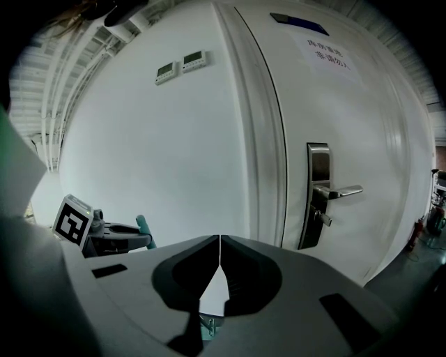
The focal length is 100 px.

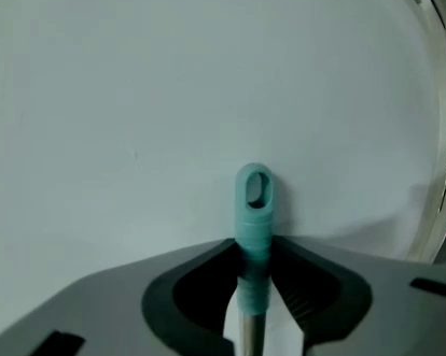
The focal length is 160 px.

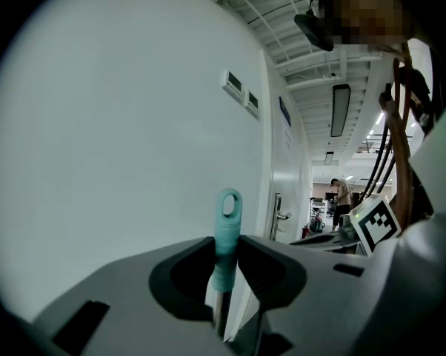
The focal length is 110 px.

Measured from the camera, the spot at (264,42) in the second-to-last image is 3 inches away.
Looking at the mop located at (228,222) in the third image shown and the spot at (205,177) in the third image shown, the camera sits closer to the mop located at (228,222) in the third image shown.
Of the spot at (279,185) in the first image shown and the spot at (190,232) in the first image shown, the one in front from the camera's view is the spot at (279,185) in the first image shown.
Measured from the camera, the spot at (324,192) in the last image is 176 inches away.
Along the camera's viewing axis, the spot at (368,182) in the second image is 4 inches out.
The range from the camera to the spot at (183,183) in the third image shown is 9 inches.
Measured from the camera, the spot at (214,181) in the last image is 11 inches away.
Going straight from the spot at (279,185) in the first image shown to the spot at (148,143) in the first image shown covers 18 inches.
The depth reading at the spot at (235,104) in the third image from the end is 10 inches.
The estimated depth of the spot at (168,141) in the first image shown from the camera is 12 inches.
